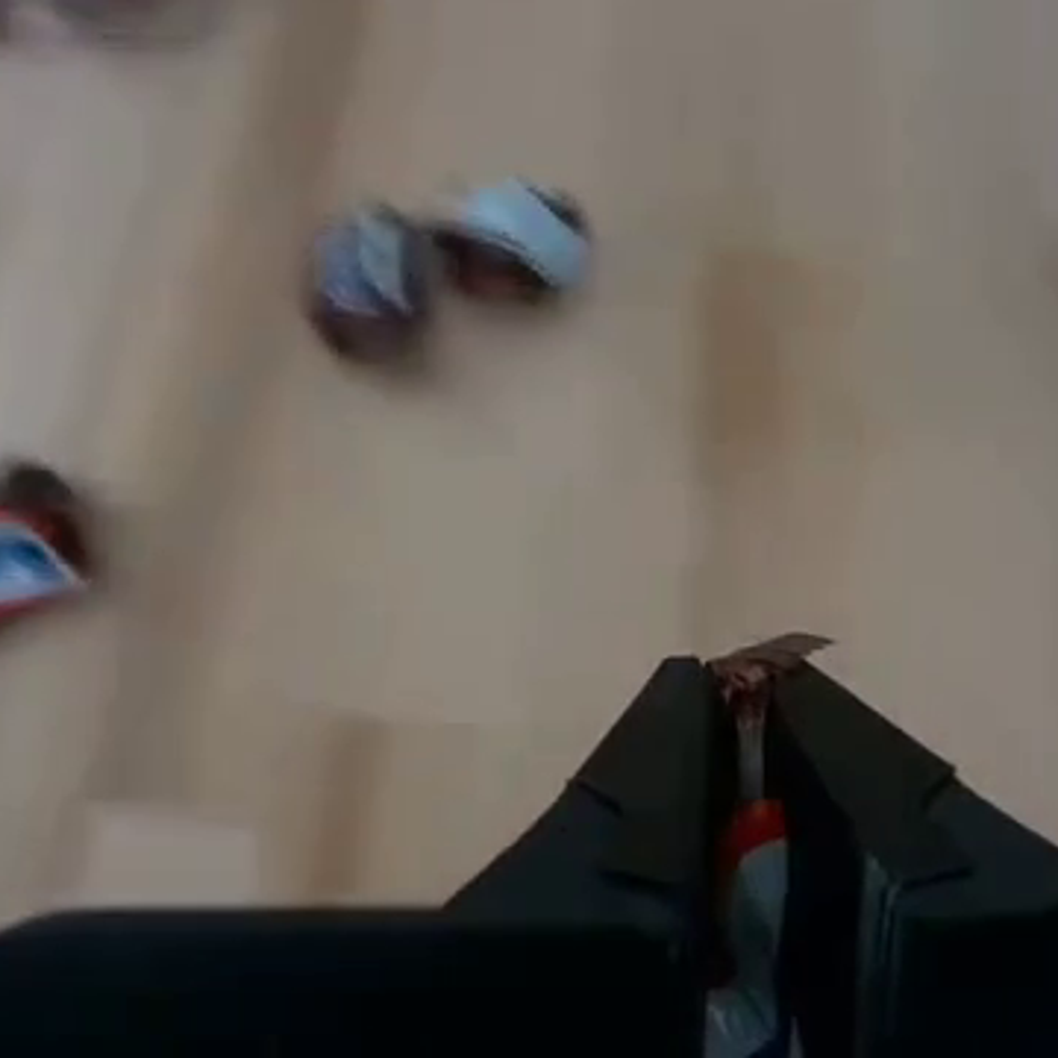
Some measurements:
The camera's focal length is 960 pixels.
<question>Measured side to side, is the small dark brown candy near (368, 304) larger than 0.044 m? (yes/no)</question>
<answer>no</answer>
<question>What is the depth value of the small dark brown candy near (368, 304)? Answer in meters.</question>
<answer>0.236 m</answer>
